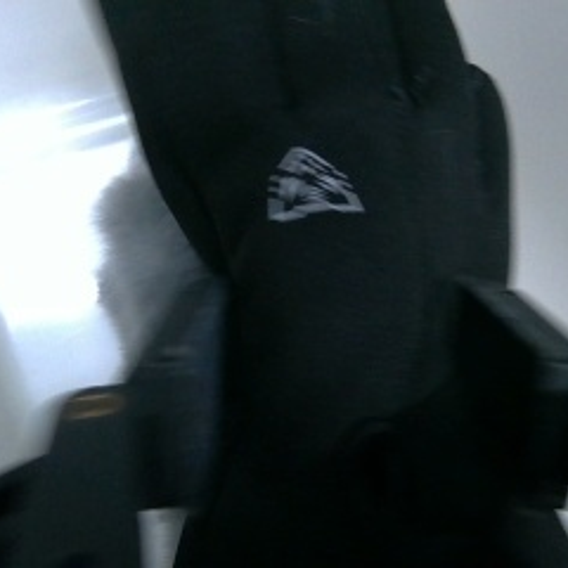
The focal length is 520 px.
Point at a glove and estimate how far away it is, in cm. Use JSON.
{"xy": [330, 308], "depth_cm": 9.4}
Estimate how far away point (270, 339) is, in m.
0.093
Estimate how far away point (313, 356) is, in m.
0.091
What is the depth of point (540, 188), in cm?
23.6
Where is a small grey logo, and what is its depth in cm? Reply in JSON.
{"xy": [313, 185], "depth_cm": 10.5}
